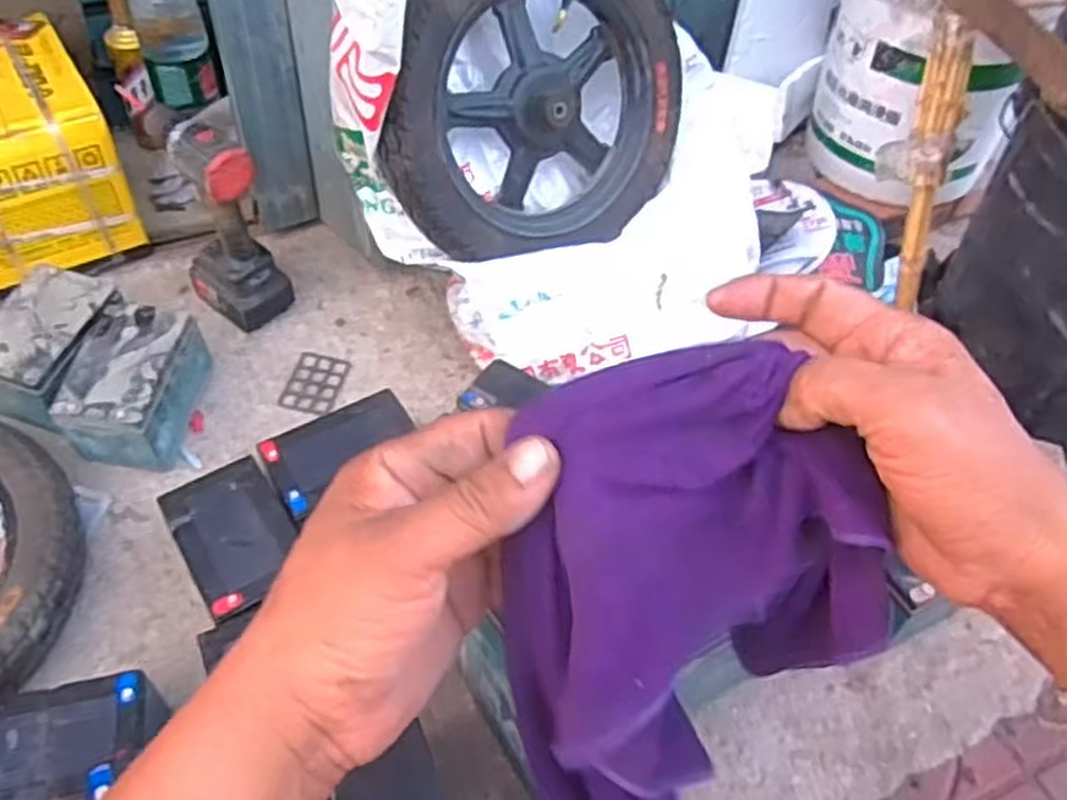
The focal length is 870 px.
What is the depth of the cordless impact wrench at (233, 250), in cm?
100.2
